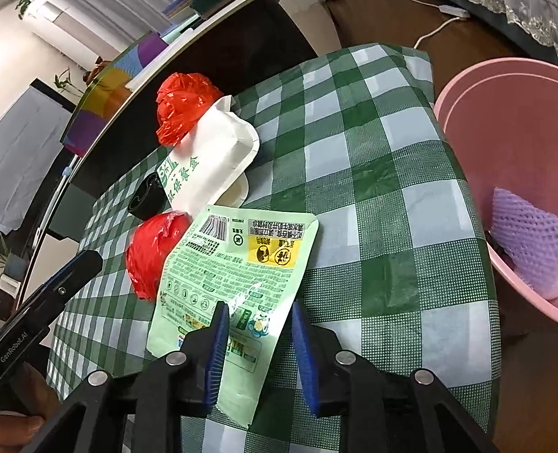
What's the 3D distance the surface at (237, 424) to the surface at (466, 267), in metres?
around 0.135 m
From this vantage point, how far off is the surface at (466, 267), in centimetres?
around 8.9 cm
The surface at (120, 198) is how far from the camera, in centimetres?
around 42.2 cm
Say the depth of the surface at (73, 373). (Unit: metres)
around 0.254 m
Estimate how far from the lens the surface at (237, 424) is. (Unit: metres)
around 0.110 m
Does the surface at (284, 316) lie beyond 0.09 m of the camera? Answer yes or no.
yes
